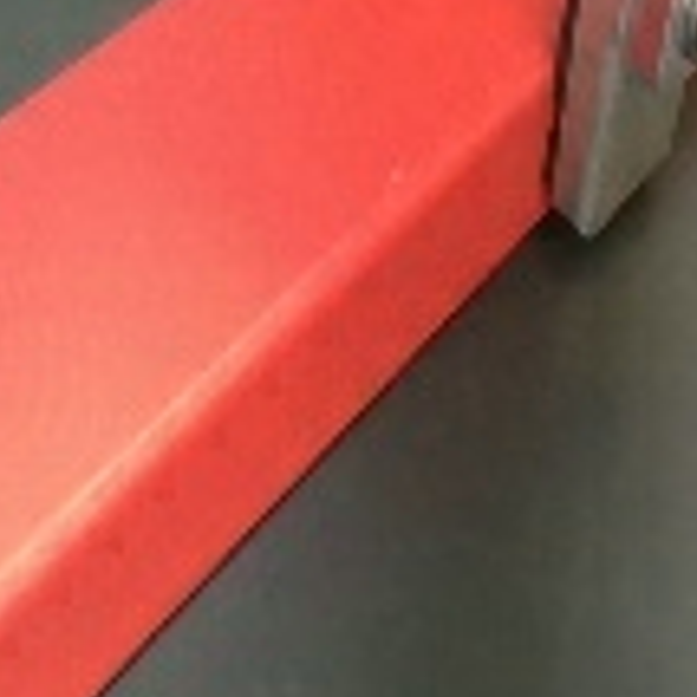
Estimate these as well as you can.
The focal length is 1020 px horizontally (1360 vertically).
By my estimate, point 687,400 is 12.7 centimetres from the camera.
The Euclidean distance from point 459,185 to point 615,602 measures 4.3 centimetres.
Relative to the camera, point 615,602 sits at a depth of 11.6 centimetres.
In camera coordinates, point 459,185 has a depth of 13.1 centimetres.
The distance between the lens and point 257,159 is 12.8 centimetres.
